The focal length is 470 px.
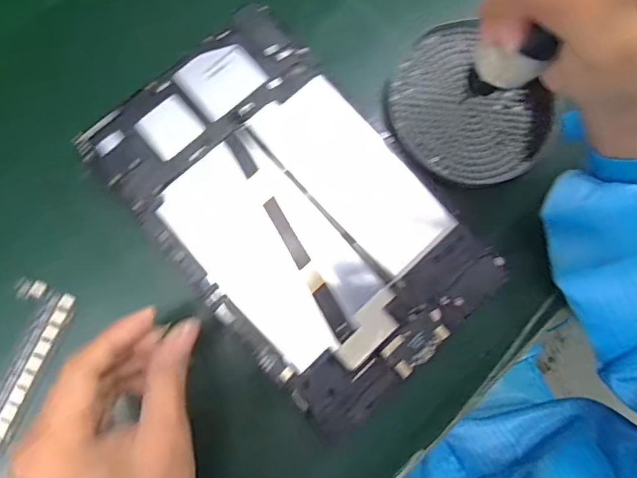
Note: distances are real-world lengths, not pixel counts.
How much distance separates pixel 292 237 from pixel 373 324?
73 millimetres

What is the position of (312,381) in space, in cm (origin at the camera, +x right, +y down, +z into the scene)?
(-0.3, 8.3, 28.9)

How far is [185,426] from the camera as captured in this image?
24.5cm

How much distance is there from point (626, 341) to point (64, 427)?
0.313 metres

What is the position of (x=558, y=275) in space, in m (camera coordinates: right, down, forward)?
(0.151, 0.022, 0.297)

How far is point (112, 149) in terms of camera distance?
29.2 cm

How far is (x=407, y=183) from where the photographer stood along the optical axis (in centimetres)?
30.1

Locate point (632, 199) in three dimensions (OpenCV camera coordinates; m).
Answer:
(0.155, -0.020, 0.226)

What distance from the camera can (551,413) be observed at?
40.6cm

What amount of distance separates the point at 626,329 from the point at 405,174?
16.7 centimetres

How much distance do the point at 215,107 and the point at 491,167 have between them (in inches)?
7.39

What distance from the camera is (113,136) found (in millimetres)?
292

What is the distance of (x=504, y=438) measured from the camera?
15.84 inches

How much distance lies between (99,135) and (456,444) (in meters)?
0.363

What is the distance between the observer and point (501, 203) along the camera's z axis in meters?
0.315

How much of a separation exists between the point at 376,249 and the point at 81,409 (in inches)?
6.78

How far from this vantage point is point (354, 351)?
11.48 inches

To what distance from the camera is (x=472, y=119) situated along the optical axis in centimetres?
31.7
